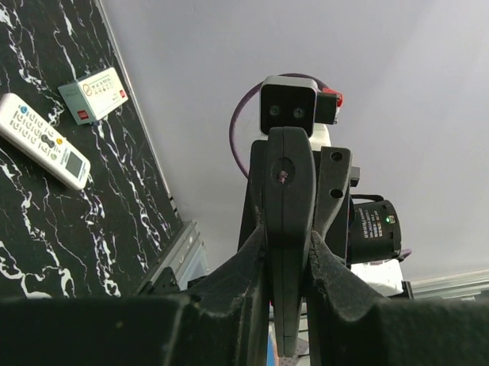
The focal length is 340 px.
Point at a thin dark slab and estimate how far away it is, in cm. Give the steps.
Location: (287, 198)
Edge pixels: (266, 239), (309, 243)
Size in the image = √((309 - 266)² + (243 - 239)²) = 43 px
Actual size ≈ 1.2 cm
Distance from the camera = focal length × actual size / size in the image = 340 × 1.2 / 43 = 9.5 cm
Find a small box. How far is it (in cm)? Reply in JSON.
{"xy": [95, 93], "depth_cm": 49.4}
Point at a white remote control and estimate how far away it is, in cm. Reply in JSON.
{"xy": [39, 141], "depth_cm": 38.6}
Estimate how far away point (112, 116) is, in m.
0.587
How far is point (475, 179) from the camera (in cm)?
78.2
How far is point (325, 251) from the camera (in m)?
0.114
